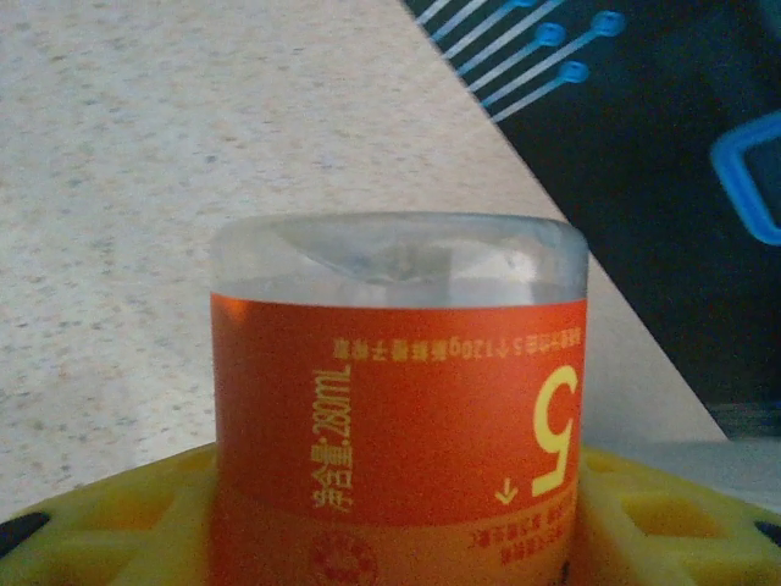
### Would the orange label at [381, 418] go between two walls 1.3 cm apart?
No

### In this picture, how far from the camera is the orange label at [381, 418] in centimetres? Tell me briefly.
The depth is 5.6 cm.

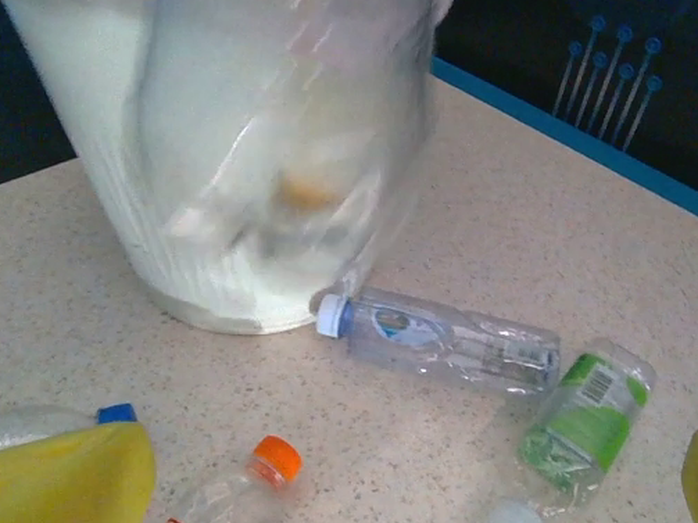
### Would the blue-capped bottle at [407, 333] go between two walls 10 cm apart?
Yes

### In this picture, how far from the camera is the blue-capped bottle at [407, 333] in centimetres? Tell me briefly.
The depth is 39.2 cm.

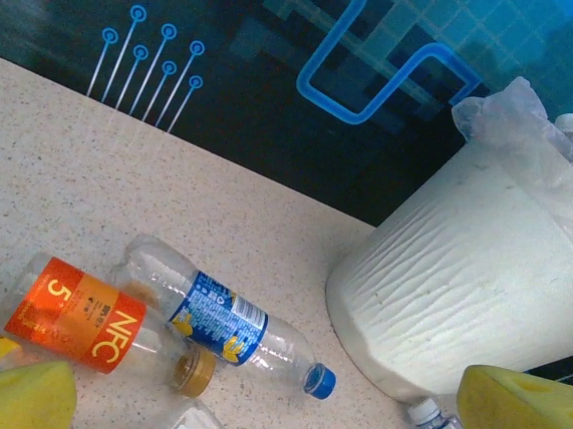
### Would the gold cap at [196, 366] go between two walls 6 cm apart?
Yes

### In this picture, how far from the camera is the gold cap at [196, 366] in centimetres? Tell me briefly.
The depth is 30.6 cm.

